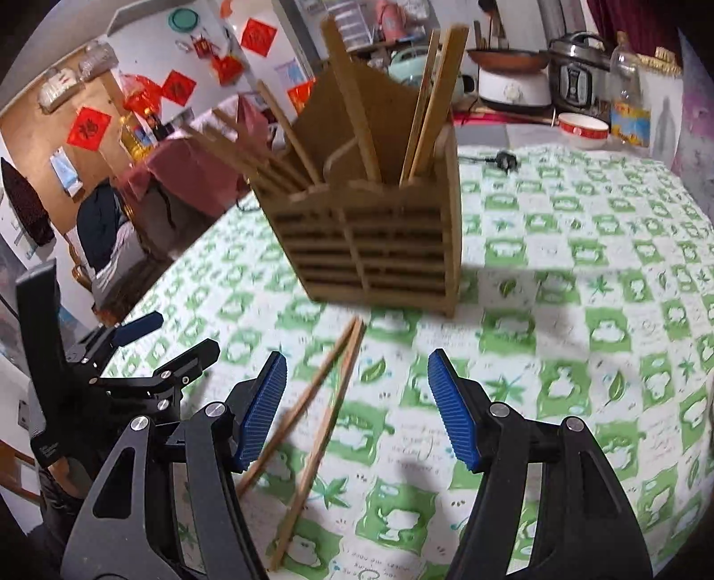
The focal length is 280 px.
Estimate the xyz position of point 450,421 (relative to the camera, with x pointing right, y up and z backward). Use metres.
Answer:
(0.034, -0.050, -0.087)

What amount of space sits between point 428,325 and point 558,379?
0.112 metres

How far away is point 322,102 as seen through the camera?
0.178 metres

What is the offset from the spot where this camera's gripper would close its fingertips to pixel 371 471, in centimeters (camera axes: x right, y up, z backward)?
(0.7, -8.1, -1.6)

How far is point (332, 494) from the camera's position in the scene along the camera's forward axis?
138mm

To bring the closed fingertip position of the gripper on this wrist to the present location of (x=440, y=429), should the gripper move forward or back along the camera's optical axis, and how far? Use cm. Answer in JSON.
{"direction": "forward", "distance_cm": 2.3}

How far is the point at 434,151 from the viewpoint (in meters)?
0.127

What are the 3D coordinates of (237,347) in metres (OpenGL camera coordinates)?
(-0.121, -0.062, -0.252)

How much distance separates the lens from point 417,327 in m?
0.215

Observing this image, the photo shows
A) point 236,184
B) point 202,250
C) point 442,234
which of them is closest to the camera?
point 442,234

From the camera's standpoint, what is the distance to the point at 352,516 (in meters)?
0.124

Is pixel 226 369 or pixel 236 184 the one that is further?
pixel 236 184

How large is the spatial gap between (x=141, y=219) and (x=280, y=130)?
173.7 cm

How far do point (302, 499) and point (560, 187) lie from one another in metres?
0.445

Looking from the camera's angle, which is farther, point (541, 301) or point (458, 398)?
point (541, 301)

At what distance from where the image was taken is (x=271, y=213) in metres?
0.204

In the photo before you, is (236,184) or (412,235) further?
(236,184)

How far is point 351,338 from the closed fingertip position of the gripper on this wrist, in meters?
0.092

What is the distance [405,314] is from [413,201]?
105 millimetres

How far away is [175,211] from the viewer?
5.951 feet

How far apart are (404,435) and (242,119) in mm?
1984

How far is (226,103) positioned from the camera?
1.371 m

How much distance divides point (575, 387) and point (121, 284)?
1.641 meters

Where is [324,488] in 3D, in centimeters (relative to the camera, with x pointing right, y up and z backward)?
(-2.1, -13.2, -14.2)

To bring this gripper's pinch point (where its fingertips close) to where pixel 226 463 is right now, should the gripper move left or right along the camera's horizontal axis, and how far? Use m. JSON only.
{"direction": "left", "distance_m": 0.038}

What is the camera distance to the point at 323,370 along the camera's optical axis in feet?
0.685

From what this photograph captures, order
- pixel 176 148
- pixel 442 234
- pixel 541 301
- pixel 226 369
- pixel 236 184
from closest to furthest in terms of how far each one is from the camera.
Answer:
pixel 442 234, pixel 541 301, pixel 226 369, pixel 176 148, pixel 236 184
